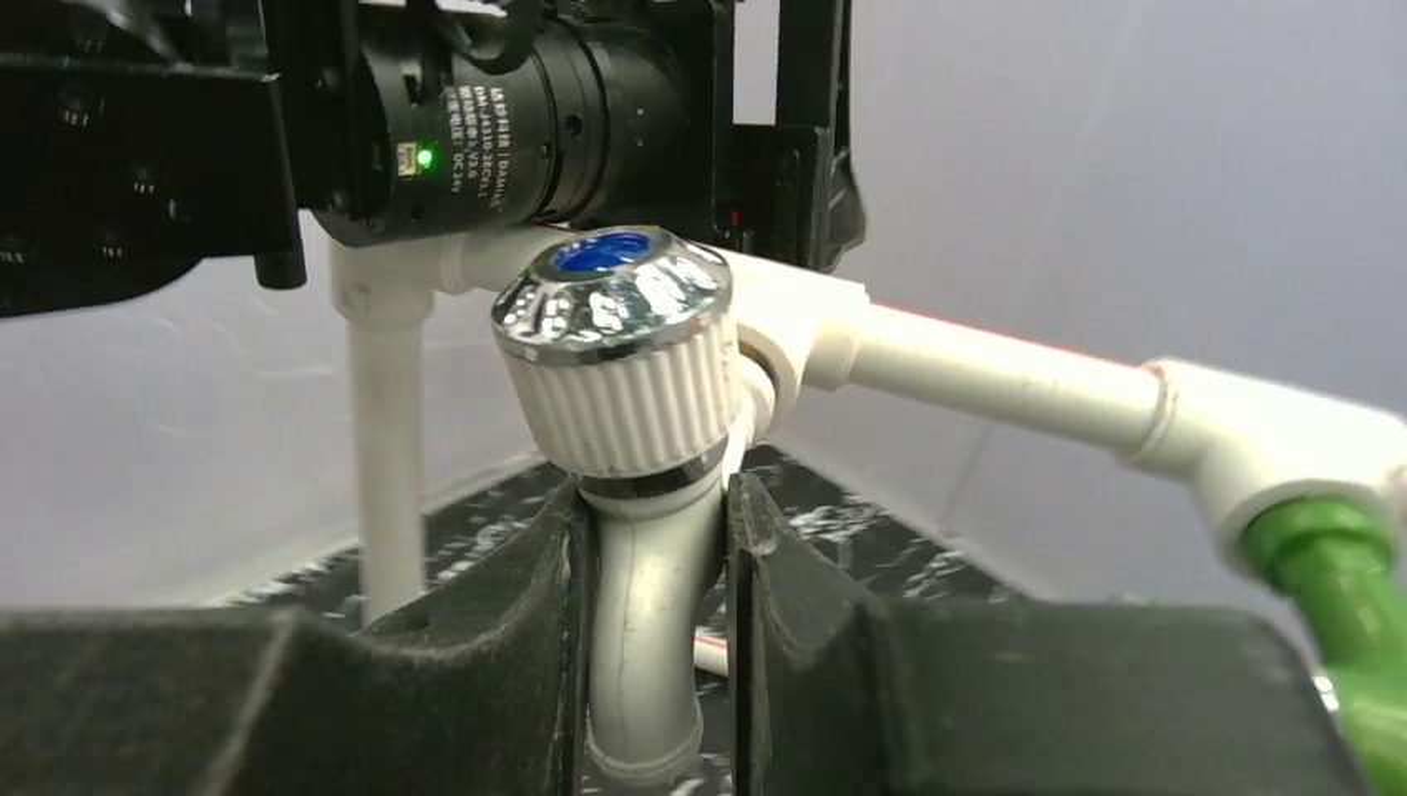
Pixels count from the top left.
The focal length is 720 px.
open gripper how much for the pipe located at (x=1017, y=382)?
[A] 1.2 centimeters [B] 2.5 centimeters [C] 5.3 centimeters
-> B
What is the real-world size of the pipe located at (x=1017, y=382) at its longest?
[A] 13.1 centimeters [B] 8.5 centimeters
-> B
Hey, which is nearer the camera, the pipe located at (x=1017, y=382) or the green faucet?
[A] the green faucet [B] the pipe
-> A
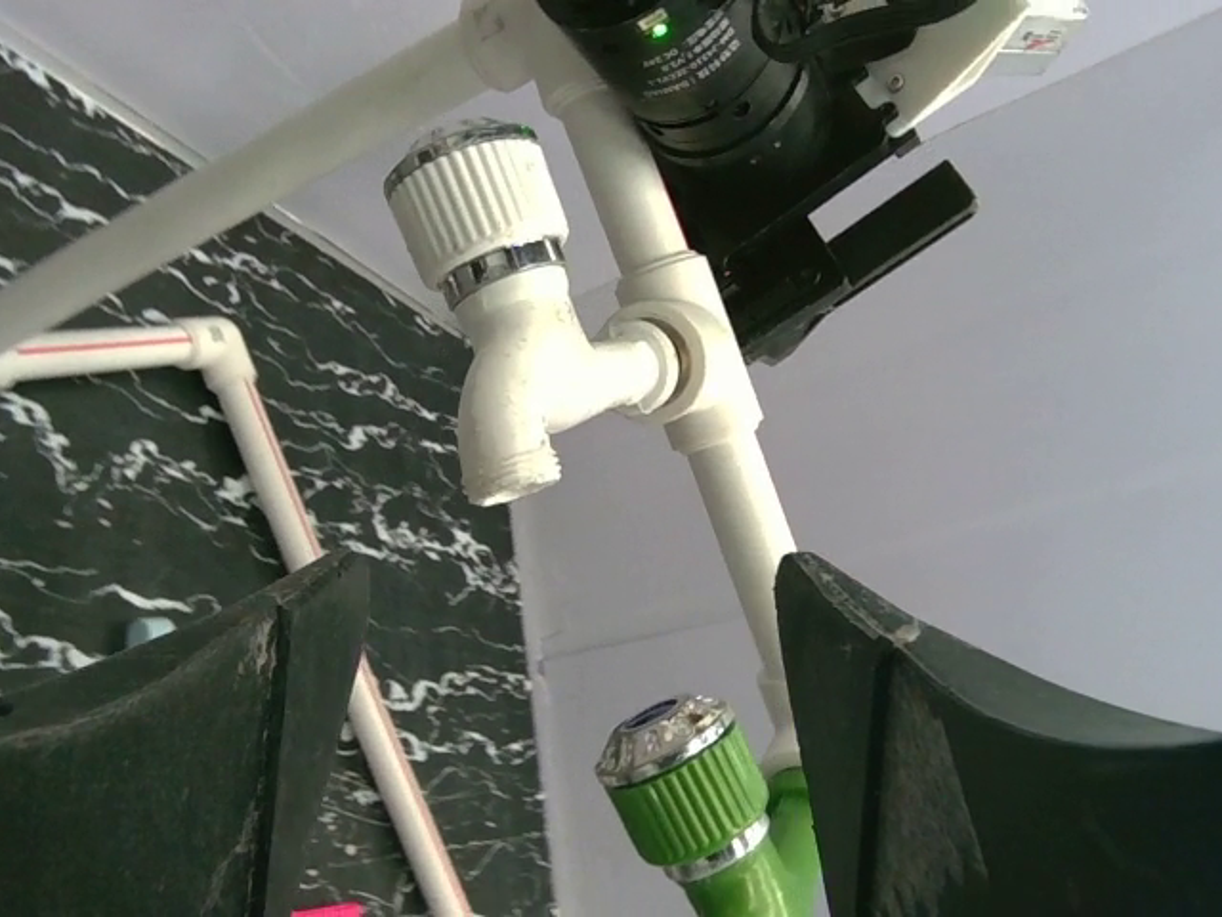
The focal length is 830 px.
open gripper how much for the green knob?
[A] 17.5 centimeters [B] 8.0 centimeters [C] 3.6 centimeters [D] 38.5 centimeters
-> C
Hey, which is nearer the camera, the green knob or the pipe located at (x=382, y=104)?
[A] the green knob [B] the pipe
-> A
